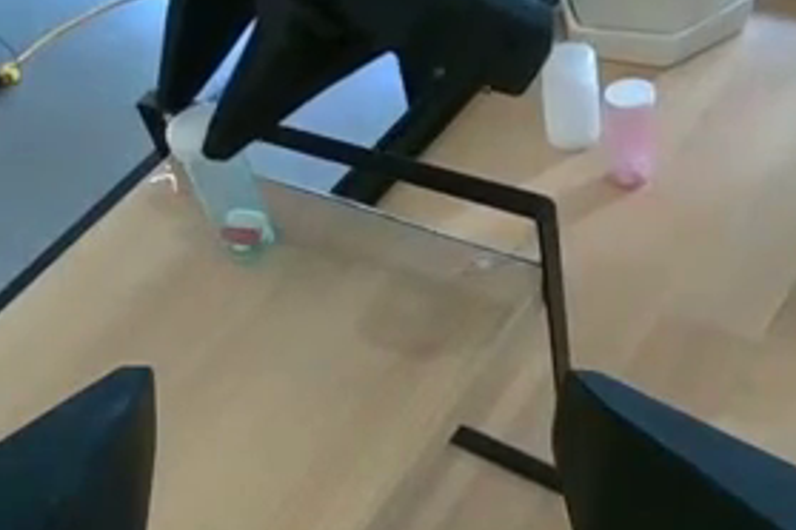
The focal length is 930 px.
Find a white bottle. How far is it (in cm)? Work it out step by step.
Location: (563, 101)
Opposite edges: (572, 44), (572, 149)
Size in pixels = 149 - 44 = 105 px
Real size ≈ 6.7 cm
Depth = focal length * real size / size in pixels = 930 * 6.7 / 105 = 59.3 cm
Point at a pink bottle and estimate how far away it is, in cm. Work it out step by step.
Location: (626, 95)
Opposite edges: (630, 81), (630, 186)
Size in pixels = 186 - 81 = 105 px
Real size ≈ 6.5 cm
Depth = focal length * real size / size in pixels = 930 * 6.5 / 105 = 57.6 cm
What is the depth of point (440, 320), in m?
0.328
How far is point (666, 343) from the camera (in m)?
0.471
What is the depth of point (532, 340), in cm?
49.6
